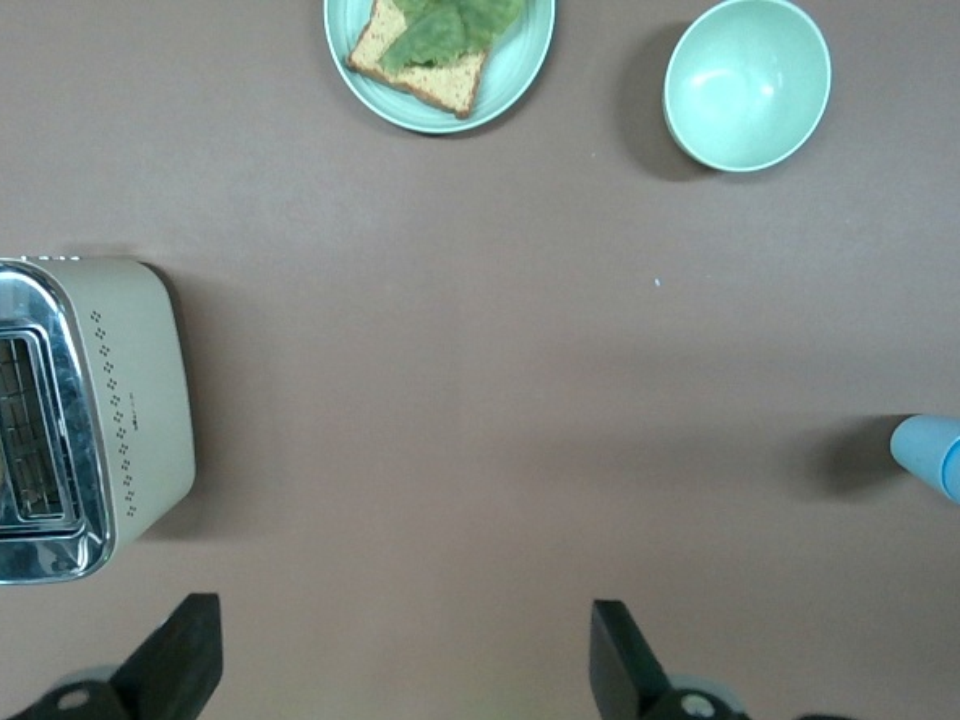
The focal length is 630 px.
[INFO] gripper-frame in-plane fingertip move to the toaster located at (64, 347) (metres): left 0.266; up 0.072
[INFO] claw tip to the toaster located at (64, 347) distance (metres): 0.402
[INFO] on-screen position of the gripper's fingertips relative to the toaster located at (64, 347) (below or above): below
